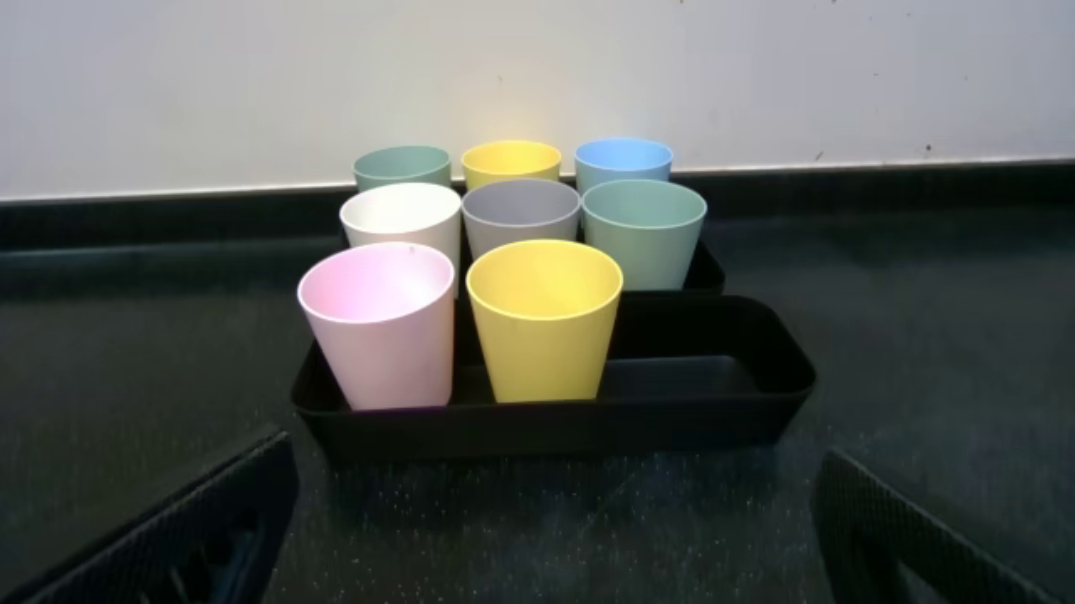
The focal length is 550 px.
Compared with the black tray at (706, 411), is the pink cup at (382, 328) further right or left in the photo?
=> Left.
Does the pink cup at (382, 328) come in wider than 0.1 m?
=> No.
